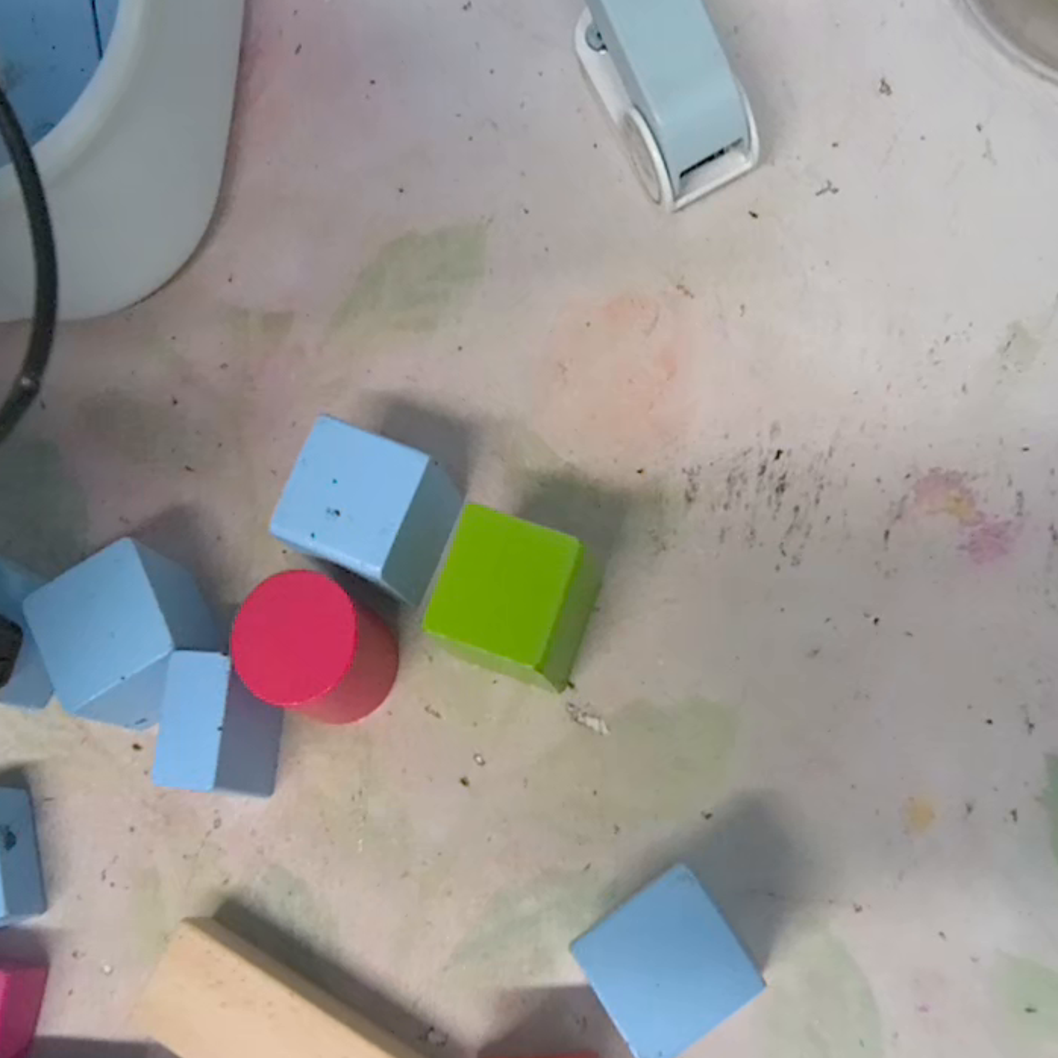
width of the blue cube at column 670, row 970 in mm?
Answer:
About 30 mm
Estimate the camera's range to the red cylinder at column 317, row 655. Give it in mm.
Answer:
About 233 mm
